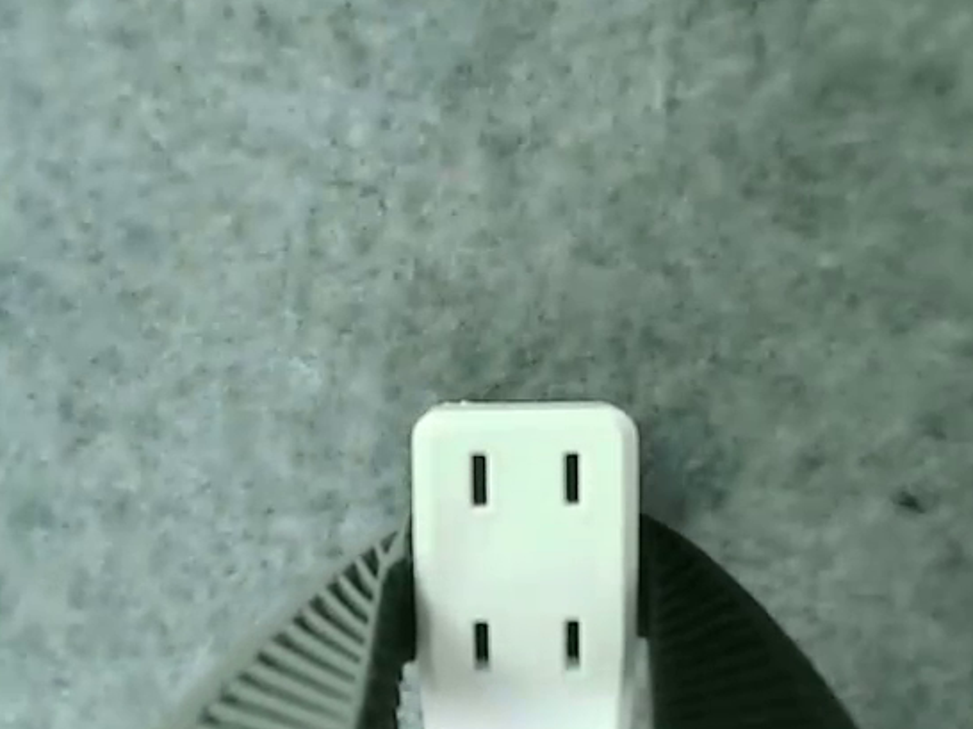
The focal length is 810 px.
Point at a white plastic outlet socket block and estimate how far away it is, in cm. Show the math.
Pixel: (526, 489)
Edges: (417, 604), (635, 604)
Size in the image = 635 - 417 = 218 px
Real size: about 2.7 cm
Depth = focal length * real size / size in the image = 810 * 2.7 / 218 = 10.0 cm
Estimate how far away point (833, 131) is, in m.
0.101
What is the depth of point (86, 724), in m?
0.123
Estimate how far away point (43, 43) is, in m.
0.098
